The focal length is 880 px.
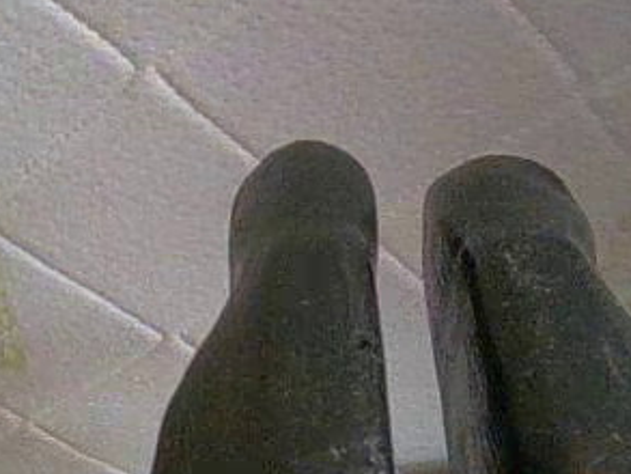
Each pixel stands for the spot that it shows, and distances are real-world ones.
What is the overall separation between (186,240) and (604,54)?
183 mm

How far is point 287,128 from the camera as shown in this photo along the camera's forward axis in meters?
0.324

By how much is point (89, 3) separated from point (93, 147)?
0.065 meters

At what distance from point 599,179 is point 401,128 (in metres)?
0.085

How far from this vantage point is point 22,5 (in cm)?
28.8

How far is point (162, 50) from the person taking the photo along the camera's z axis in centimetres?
30.0

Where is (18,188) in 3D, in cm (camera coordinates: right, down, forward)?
(-11.9, -2.0, 35.0)

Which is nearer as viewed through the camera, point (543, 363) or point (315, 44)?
point (543, 363)

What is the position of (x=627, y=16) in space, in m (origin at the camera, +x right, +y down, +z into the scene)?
(0.106, -0.075, 0.287)

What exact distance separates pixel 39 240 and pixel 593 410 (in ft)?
1.116

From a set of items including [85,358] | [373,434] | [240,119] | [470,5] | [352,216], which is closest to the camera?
[373,434]

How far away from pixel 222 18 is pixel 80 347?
0.665 feet

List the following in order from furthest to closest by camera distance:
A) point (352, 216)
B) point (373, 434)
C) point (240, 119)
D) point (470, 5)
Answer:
point (240, 119)
point (470, 5)
point (352, 216)
point (373, 434)

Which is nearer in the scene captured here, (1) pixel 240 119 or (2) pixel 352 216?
(2) pixel 352 216

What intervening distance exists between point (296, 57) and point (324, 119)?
0.030 metres

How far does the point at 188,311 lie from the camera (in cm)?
40.4

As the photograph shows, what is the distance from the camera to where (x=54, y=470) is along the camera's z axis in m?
0.510

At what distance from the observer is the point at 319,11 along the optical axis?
288 millimetres

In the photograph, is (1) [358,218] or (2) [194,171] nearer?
(1) [358,218]

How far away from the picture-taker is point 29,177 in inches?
13.59

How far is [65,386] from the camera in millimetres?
450

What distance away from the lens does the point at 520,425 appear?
0.205 ft

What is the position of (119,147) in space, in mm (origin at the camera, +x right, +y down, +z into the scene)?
(-75, -35, 333)
